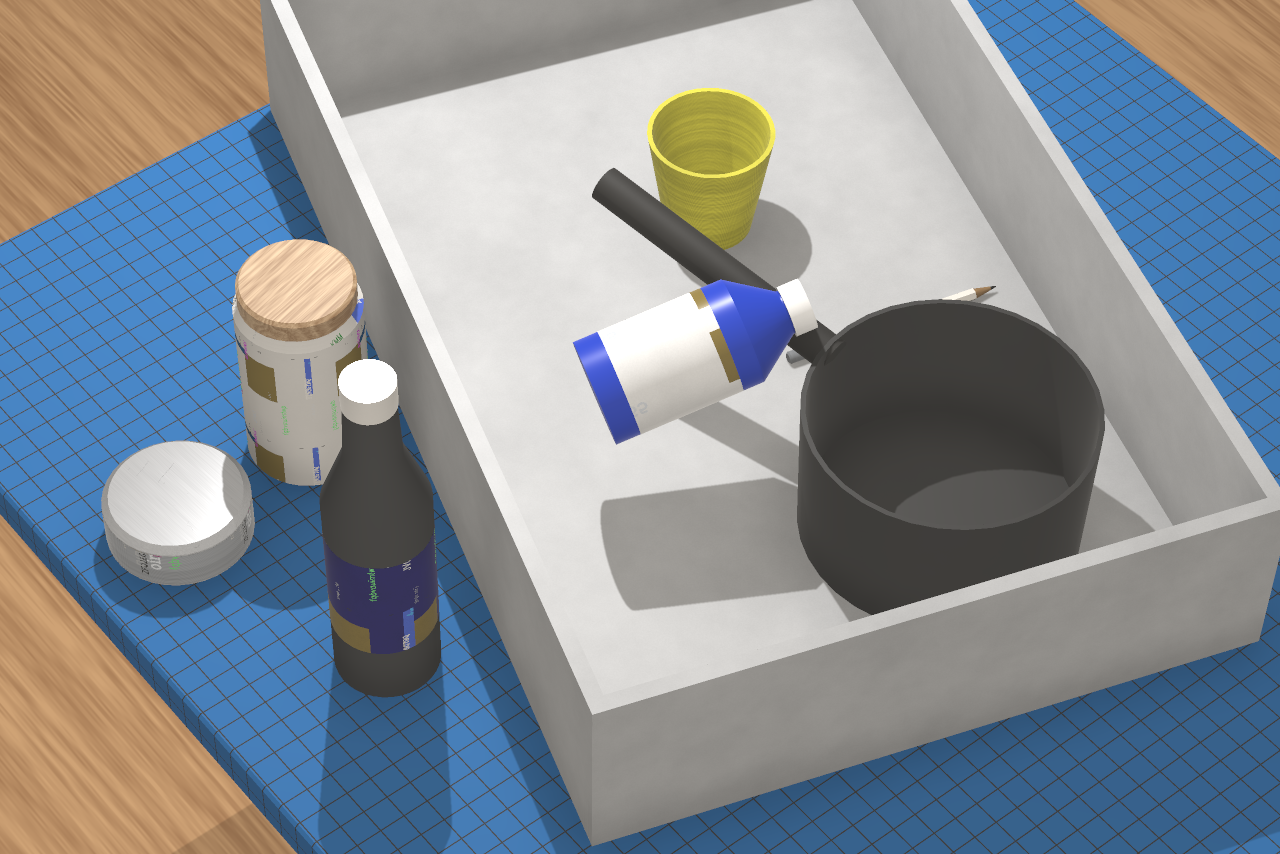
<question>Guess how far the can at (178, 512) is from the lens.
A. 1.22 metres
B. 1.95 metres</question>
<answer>B. 1.95 metres</answer>
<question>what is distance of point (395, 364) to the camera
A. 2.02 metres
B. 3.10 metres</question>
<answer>A. 2.02 metres</answer>
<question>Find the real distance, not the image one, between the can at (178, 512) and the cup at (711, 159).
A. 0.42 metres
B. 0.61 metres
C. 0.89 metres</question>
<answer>A. 0.42 metres</answer>
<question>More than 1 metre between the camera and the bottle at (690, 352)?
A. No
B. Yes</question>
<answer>B. Yes</answer>
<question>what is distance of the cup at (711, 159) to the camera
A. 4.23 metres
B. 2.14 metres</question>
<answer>B. 2.14 metres</answer>
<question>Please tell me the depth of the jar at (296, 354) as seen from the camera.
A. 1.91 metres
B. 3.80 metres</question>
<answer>A. 1.91 metres</answer>
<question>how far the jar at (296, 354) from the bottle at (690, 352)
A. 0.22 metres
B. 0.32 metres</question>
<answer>A. 0.22 metres</answer>
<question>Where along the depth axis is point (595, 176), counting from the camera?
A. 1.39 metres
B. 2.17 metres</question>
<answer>B. 2.17 metres</answer>
